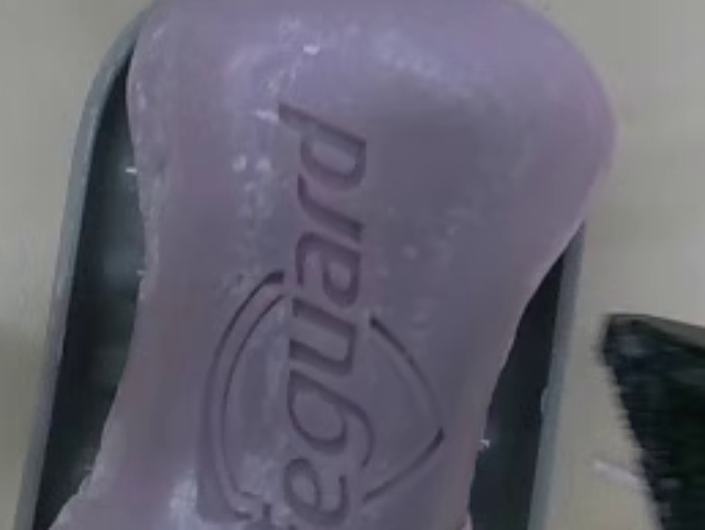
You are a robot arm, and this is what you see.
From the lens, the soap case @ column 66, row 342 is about 0.110 m away.
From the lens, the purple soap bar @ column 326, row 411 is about 0.089 m away.
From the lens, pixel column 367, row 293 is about 0.090 m away.
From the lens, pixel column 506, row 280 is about 0.094 m away.
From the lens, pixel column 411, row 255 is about 0.091 m away.
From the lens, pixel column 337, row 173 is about 0.090 m away.
